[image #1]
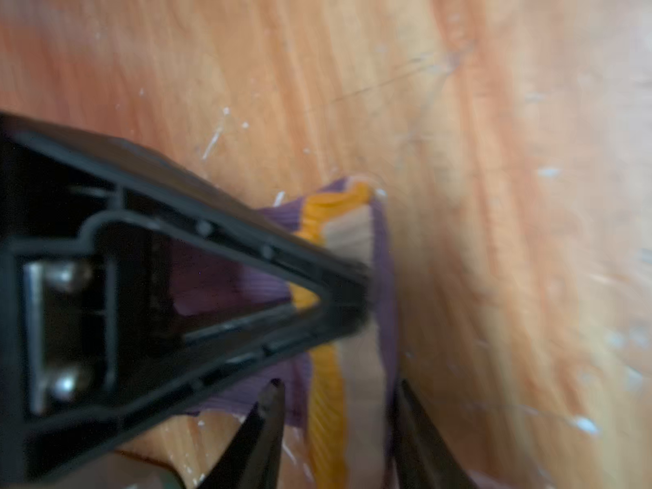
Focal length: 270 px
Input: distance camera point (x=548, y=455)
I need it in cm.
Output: 7.4 centimetres
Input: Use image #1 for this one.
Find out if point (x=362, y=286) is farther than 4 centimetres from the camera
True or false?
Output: True
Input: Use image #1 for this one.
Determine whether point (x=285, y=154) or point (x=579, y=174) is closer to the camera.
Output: Point (x=579, y=174)
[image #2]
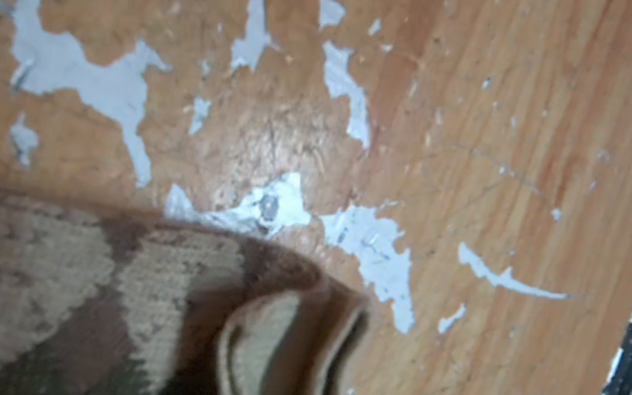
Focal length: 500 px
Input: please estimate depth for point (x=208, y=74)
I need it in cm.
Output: 9.5 centimetres
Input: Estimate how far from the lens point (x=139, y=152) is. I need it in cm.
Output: 8.8 centimetres
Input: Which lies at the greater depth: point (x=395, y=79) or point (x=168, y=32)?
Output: Point (x=395, y=79)
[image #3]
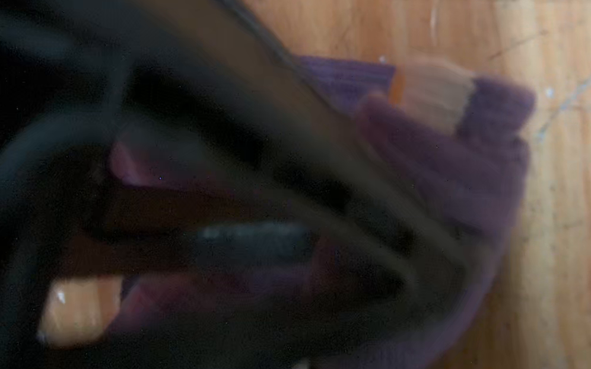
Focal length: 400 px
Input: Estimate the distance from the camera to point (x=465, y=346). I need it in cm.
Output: 9.1 centimetres
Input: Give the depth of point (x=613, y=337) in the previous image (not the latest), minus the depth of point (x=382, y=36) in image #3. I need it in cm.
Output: 9.3 centimetres
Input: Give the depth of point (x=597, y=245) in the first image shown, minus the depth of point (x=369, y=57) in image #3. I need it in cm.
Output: -2.9 centimetres
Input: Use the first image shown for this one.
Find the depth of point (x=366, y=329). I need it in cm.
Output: 8.2 centimetres
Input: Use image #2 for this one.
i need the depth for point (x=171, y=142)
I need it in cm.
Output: 9.2 centimetres
